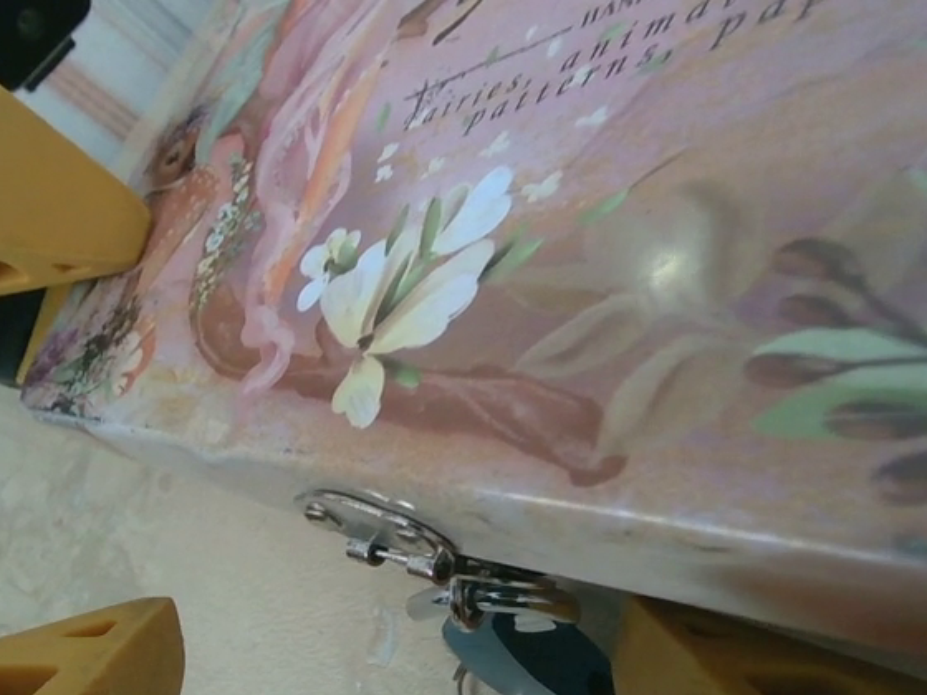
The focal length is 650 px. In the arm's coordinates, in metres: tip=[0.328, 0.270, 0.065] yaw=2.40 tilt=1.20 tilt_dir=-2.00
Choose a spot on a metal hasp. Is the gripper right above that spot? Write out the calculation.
Metal hasp: pixel (513, 596)
Going straight down, the gripper lands at: (566, 689)
Offset right in the image ≈ 0.018 m (measured in the arm's xy plane; from this camera angle, the point appears left of the landing spot)
Offset up in the image ≈ 0.001 m
Image right, in the arm's axes = (cos(yaw), sin(yaw)) = (cos(2.40), sin(2.40)) = (-0.737, 0.675)
Image up, in the arm's axes = (-sin(yaw), cos(yaw)) = (-0.675, -0.737)
Move = offset right × image right + offset up × image up = 0.018 × (-0.737, 0.675) + 0.001 × (-0.675, -0.737) = (-0.014, 0.011) m
New position = tip + move = (0.328, 0.270) + (-0.014, 0.011) = (0.314, 0.281) m
Distance to move = √((-0.014)² + 0.011²) = 0.018 m
Lined up (within 0.02 m)? 0.018 < 0.02, so yes
